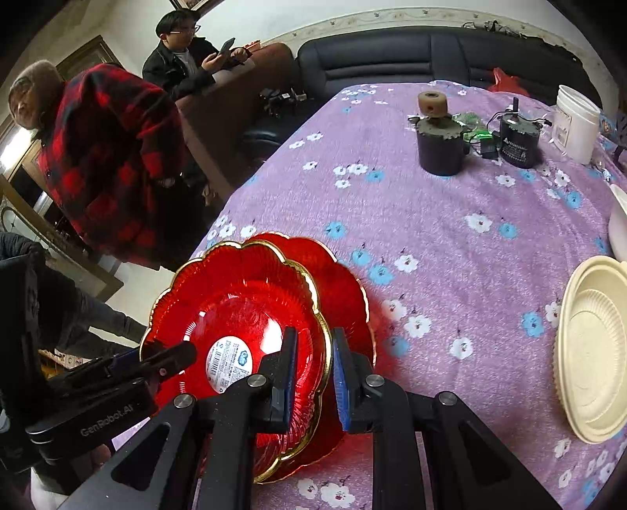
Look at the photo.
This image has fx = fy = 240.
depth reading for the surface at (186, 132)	938 millimeters.
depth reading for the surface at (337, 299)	157 millimeters.
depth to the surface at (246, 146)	1166 millimeters.
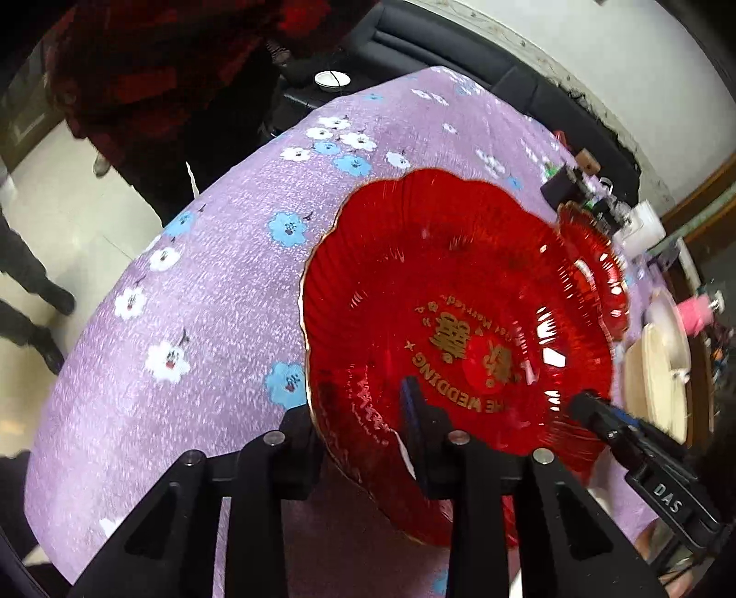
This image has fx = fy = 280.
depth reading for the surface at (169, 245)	123 millimeters.
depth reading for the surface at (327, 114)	206 millimeters.
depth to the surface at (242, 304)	125 millimeters.
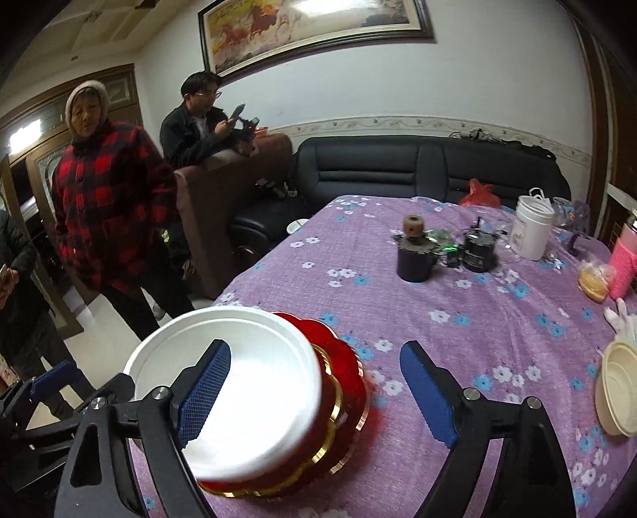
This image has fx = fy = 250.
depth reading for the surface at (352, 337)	296 millimeters.
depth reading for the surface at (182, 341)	198 millimeters.
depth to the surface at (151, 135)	2226 millimeters.
